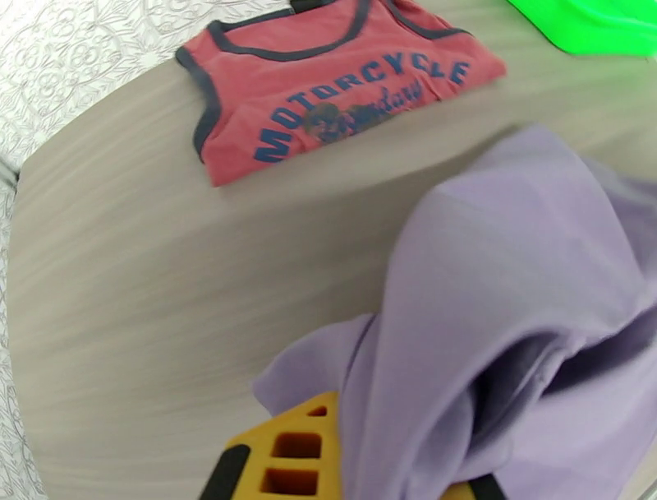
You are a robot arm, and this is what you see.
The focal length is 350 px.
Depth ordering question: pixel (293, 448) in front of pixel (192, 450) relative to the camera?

Yes

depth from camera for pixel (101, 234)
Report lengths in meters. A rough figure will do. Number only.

0.28

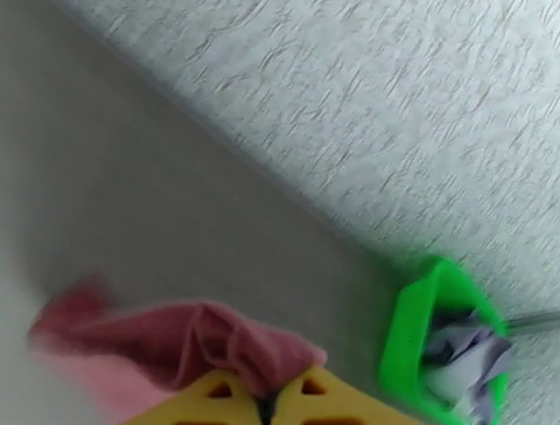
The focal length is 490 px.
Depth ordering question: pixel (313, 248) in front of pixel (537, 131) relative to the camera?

No

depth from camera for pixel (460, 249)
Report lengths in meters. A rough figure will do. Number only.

0.76

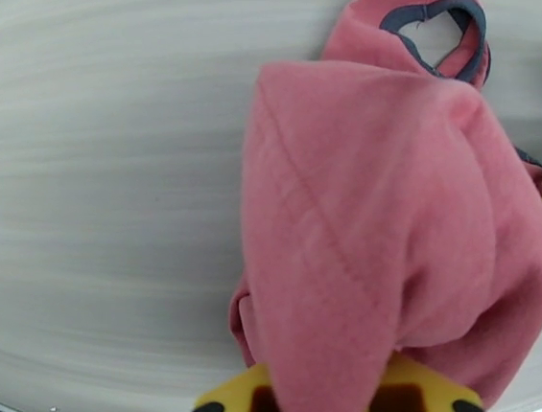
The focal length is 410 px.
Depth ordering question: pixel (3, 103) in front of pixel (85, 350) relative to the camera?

No

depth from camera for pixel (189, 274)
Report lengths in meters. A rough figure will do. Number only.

0.27

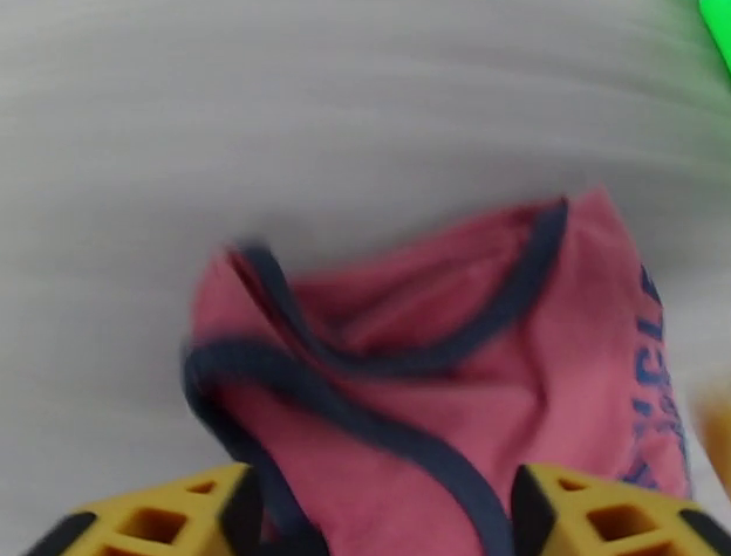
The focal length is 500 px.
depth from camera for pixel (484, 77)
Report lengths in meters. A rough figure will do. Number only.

0.30

